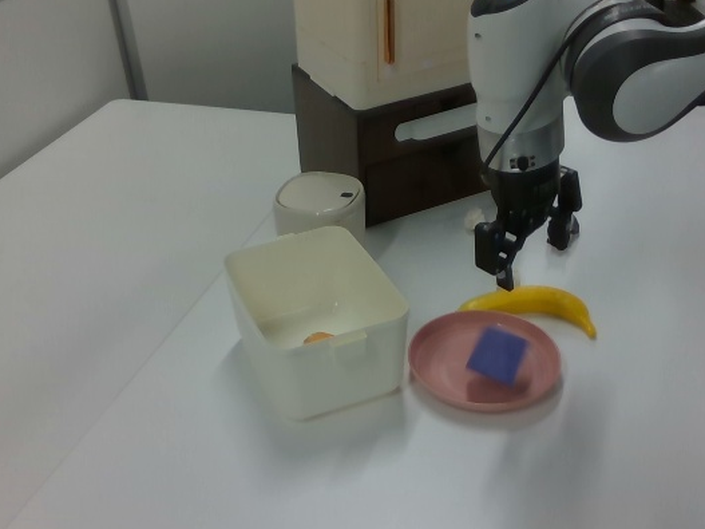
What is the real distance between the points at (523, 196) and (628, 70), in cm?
20.5
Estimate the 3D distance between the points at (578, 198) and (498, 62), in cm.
25.7
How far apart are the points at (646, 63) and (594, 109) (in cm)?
5.6
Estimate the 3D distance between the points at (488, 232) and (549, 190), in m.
0.076
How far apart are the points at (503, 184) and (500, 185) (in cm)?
0.5
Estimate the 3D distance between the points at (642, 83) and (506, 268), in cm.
29.1
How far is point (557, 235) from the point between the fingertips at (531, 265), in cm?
4.8
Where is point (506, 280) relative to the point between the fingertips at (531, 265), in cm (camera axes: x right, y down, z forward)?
-3.7, 1.9, -3.1
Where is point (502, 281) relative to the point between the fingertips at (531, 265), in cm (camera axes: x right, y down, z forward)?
-4.3, 2.0, -3.4
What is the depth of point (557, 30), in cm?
75.4
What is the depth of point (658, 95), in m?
0.686
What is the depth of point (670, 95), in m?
0.689
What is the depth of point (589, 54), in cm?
71.5
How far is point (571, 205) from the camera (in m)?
0.953
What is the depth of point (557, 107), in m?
0.805
